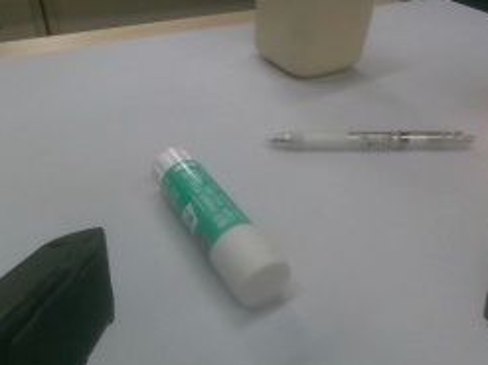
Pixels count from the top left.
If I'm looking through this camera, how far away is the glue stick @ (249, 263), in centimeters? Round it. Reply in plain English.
Looking through the camera, the glue stick @ (249, 263) is about 17 cm away.
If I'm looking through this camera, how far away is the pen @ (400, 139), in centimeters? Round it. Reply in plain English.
Looking through the camera, the pen @ (400, 139) is about 29 cm away.
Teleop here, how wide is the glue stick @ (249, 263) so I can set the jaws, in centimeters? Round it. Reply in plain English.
The real-world width of the glue stick @ (249, 263) is close to 2 cm.
